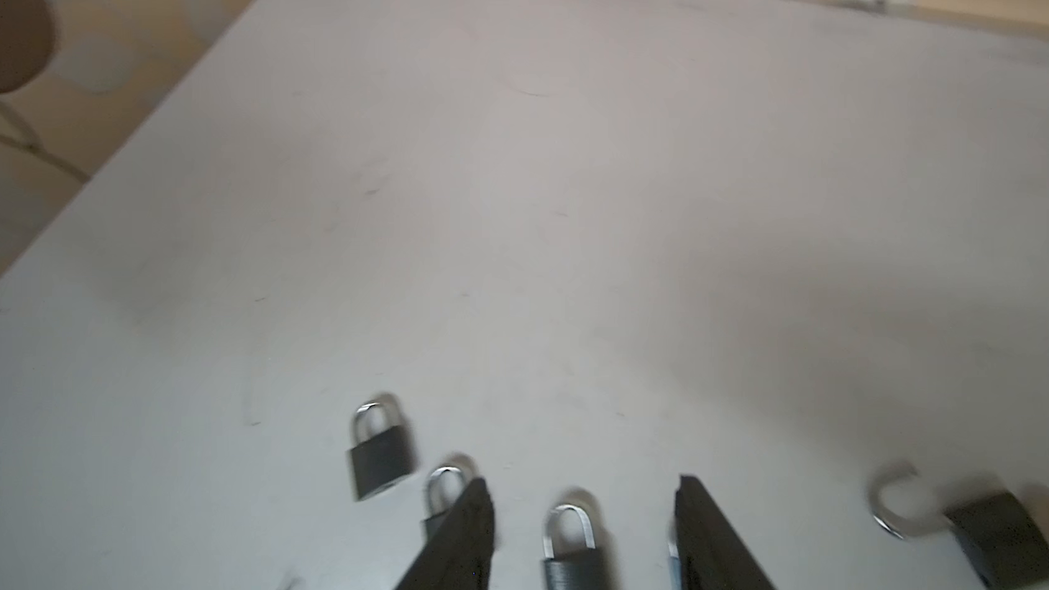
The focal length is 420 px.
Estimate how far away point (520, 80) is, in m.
0.36
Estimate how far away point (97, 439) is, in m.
0.30
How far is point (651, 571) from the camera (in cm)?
21.1
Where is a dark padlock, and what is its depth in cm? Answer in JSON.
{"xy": [380, 454], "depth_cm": 24.8}
